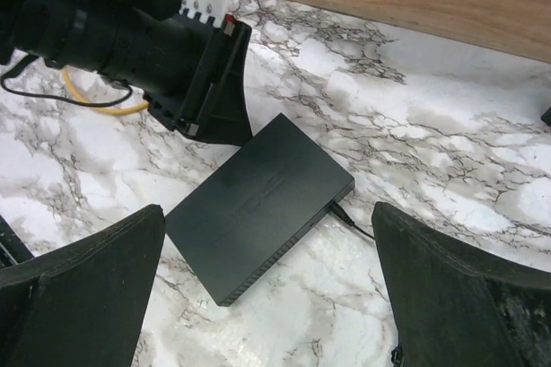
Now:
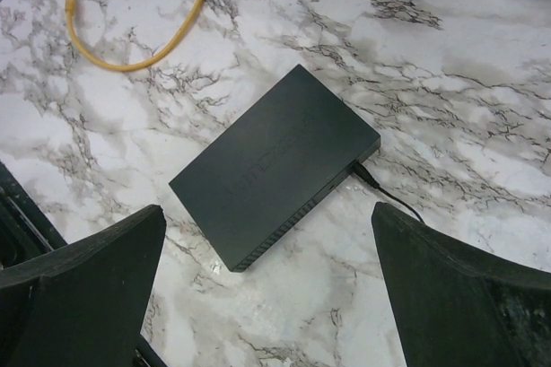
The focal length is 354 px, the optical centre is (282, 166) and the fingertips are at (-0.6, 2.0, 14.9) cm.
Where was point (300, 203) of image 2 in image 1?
[283, 239]
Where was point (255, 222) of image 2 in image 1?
[241, 257]
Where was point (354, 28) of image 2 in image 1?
[329, 81]
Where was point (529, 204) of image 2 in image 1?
[484, 239]
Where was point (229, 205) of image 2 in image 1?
[217, 241]
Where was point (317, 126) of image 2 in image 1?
[298, 169]
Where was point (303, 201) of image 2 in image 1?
[287, 237]
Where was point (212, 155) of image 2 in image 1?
[203, 193]
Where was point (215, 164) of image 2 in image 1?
[206, 202]
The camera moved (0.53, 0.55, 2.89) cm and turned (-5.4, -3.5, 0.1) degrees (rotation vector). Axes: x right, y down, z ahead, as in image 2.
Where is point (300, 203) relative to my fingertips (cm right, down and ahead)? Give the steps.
Match in image 1: (283, 239)
Lens distortion: small
Corrected for the turn = (283, 239) rotated by (5.4, 3.5, -0.1) degrees = (305, 205)
Disparity in x = 305 - 300 = 5 px, too small to triangulate
Depth by eye ≈ 27.4 cm
Right of the camera = (x - centre x) × depth / focal length = (300 - 282) × 27.4 / 354 = 1.4 cm
Down from the camera = (y - centre y) × depth / focal length = (203 - 166) × 27.4 / 354 = 2.9 cm
From the fingertips = (right, down, depth) - fingertips = (1.4, 2.9, 27.4) - (-0.6, 2.0, 14.9) = (2.0, 0.9, 12.5) cm
Between the fingers? no
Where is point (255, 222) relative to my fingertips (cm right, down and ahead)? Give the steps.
Match in image 1: (241, 257)
Lens distortion: small
Corrected for the turn = (241, 257) rotated by (5.4, 3.5, -0.1) degrees = (264, 222)
Disparity in x = 264 - 255 = 9 px, too small to triangulate
Depth by eye ≈ 27.9 cm
Right of the camera = (x - centre x) × depth / focal length = (255 - 282) × 27.9 / 354 = -2.1 cm
Down from the camera = (y - centre y) × depth / focal length = (222 - 166) × 27.9 / 354 = 4.4 cm
From the fingertips = (right, down, depth) - fingertips = (-2.1, 4.4, 27.9) - (-0.6, 2.0, 14.9) = (-1.5, 2.4, 13.0) cm
Between the fingers? no
